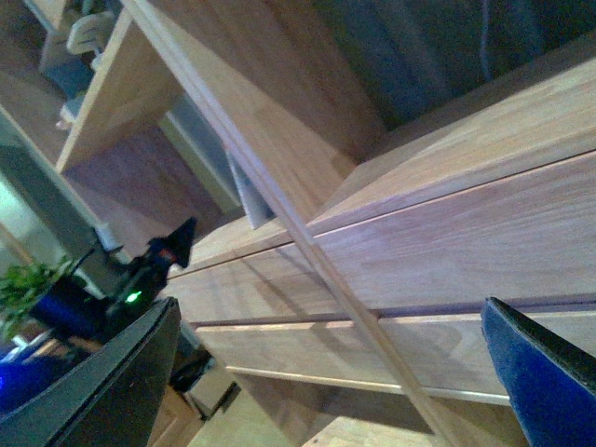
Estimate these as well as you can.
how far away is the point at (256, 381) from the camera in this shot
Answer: 103.7 centimetres.
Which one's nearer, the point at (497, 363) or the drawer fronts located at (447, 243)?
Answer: The point at (497, 363).
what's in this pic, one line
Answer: A wooden shelving and drawer unit seen at a slant, with dark gripper fingers at the bottom and blurry items off to the left.
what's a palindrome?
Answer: It's a word or phrase that reads the same forwards and backwards, like "level".
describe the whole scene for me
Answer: A tilted view of light wood-grain furniture with open shelf compartments above long flat panels that look like drawer fronts. On the left there's a blurry dark object with purple lights and some green foliage. Two dark gripper fingers poke in from the bottom corners.
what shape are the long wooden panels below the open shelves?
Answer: Long flat rectangles
